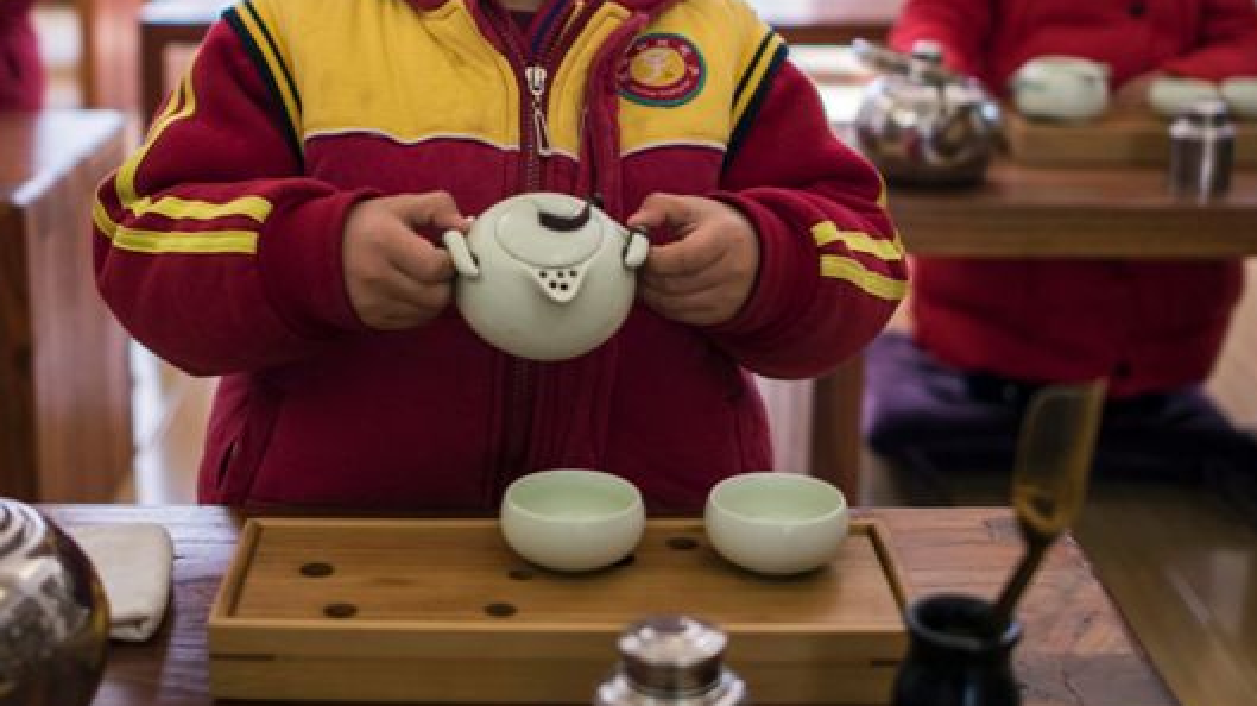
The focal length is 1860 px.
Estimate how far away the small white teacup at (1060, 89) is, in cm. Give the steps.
Opposite edges: (1009, 87), (1110, 87)
Physical span ≈ 11.8 cm
Span in the image = 1110 - 1009 = 101 px
Distance = focal length × physical span / span in the image = 1860 × 11.8 / 101 = 217.3 cm
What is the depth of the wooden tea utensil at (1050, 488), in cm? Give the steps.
Opposite edges: (1055, 386), (1012, 624)
Physical span ≈ 9.1 cm
Span in the image = √((1055 - 1012)² + (624 - 386)²) = 242 px
Distance = focal length × physical span / span in the image = 1860 × 9.1 / 242 = 69.9 cm
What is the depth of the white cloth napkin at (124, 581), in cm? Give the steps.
Opposite edges: (98, 519), (147, 643)
Physical span ≈ 6.7 cm
Span in the image = √((147 - 98)² + (643 - 519)²) = 133 px
Distance = focal length × physical span / span in the image = 1860 × 6.7 / 133 = 93.7 cm
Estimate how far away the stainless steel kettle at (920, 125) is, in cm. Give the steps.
Opposite edges: (854, 118), (1002, 117)
Physical span ≈ 16.2 cm
Span in the image = √((1002 - 854)² + (118 - 117)²) = 148 px
Distance = focal length × physical span / span in the image = 1860 × 16.2 / 148 = 203.6 cm
